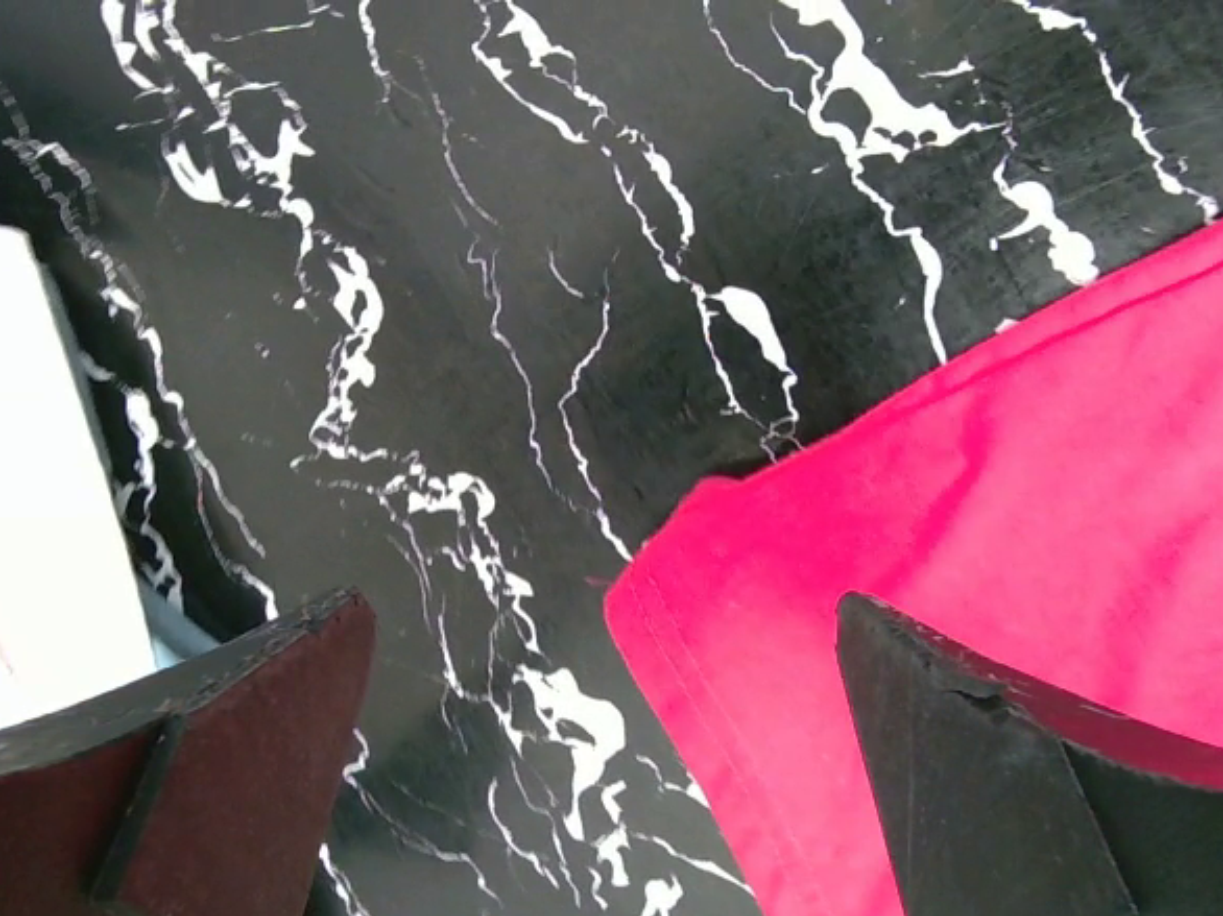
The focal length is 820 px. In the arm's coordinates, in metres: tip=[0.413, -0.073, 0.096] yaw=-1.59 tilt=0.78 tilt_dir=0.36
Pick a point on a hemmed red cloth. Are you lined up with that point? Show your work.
Hemmed red cloth: pixel (1063, 499)
Spot straight below the gripper: (698, 544)
Error right in the picture ≈ 0.087 m
Error up in the picture ≈ 0.017 m
Picture right, in the arm's axes = (cos(yaw), sin(yaw)) = (cos(-1.59), sin(-1.59)) = (-0.019, -1.000)
Picture up, in the arm's axes = (-sin(yaw), cos(yaw)) = (1.000, -0.019)
Move = error right × picture right + error up × picture up = 0.087 × (-0.019, -1.000) + 0.017 × (1.000, -0.019) = (0.015, -0.087) m
Goal = tip + move = (0.413, -0.073) + (0.015, -0.087) = (0.428, -0.160) m
Length of the move = √(0.015² + (-0.087)²) = 0.088 m
Lined up (within 0.02 m)? 0.088 ≥ 0.02, so no
